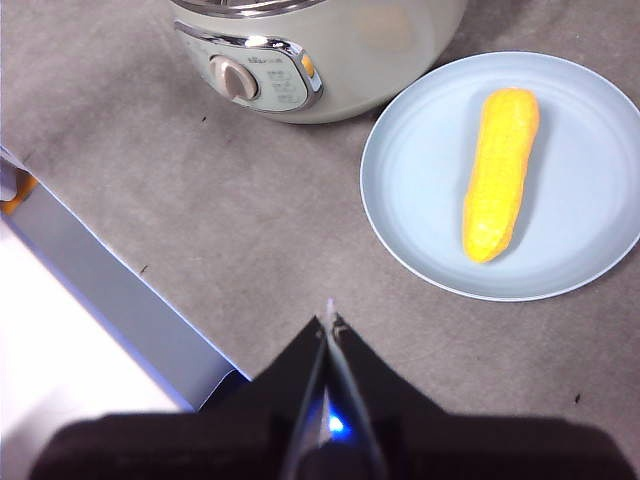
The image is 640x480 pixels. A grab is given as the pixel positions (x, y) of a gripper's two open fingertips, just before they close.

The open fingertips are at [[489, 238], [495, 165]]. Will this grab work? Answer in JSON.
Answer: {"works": false, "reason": "too_narrow"}

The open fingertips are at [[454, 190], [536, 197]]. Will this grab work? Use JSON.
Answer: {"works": true}

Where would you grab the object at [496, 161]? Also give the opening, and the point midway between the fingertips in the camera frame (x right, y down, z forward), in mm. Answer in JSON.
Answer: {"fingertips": [[457, 177], [540, 186]], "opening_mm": 58, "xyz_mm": [125, -42, 334]}

